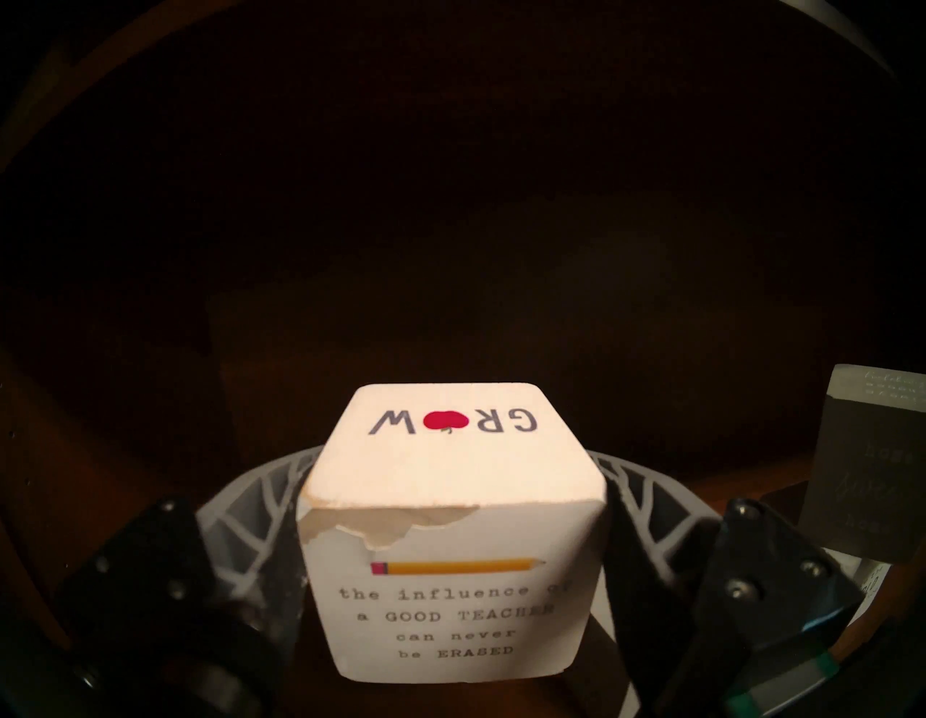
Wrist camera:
Prompt: Looking at the picture, what's the actual width of the block at (451, 526)? Tell me briefly.
Response: The physical width of the block at (451, 526) comes out to 0.070 m.

Prompt: Please report the distance between the lens and the block at (451, 526). Tell me briefly.
Response: The camera sees the block at (451, 526) at a depth of 0.075 m.

